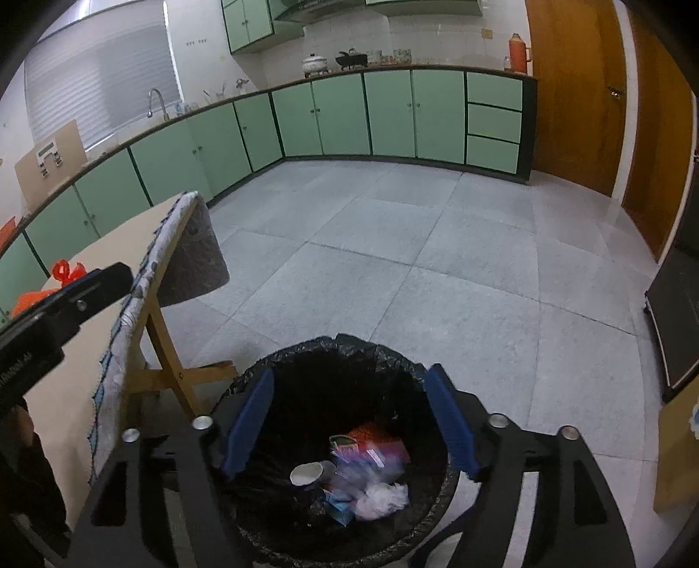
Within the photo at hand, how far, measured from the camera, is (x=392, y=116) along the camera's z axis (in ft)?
5.189

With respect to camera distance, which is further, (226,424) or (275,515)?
(275,515)

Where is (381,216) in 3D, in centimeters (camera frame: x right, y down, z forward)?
(15.1, -40.4, 127.4)

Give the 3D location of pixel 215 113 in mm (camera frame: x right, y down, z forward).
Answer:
(-1022, -1402, 1488)

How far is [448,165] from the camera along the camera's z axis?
1.662 meters

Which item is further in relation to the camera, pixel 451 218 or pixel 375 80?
pixel 375 80

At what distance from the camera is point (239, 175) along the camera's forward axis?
192.7cm

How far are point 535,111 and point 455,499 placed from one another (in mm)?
1935

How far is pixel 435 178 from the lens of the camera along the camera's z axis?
1.565 m

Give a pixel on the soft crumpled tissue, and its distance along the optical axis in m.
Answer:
[382,498], 0.297 m

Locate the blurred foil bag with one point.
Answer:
[371,455]

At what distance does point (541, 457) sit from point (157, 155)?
205.5 centimetres

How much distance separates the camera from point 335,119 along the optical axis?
179.8cm

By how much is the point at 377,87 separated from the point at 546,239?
1488 millimetres

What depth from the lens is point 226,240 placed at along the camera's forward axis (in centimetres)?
135.7

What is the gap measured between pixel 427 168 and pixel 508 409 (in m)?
1.694

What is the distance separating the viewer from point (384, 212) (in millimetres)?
1293

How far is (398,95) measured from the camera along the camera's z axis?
57.02 inches

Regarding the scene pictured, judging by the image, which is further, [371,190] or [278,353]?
[371,190]

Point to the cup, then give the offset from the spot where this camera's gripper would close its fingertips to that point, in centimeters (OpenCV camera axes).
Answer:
(306, 474), offset (-8.3, 29.3, 29.1)
